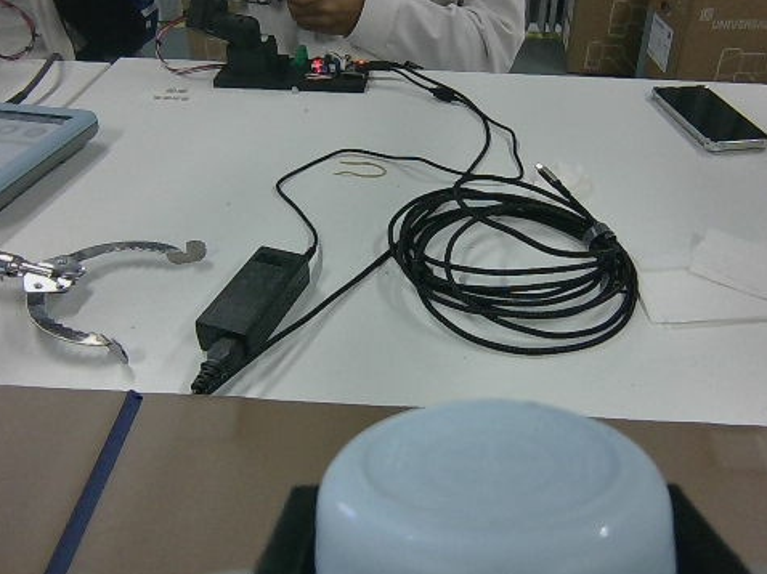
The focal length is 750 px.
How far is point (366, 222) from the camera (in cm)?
72.8
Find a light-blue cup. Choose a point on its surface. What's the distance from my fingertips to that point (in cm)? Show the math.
Where the fingertips would meet: at (483, 520), depth ≈ 16.0 cm
Light-blue cup: at (486, 517), depth ≈ 11.3 cm
Forward = object depth - fingertip depth = 11.3 - 16.0 = -4.7 cm
Right of the fingertips ≈ -0.3 cm
Down from the fingertips ≈ -1.8 cm
Distance = √(forward² + right² + down²) = √((-4.7)² + (-0.3)² + (-1.8)²) = 5.0 cm
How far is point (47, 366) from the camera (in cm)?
55.8
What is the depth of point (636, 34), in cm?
277.8
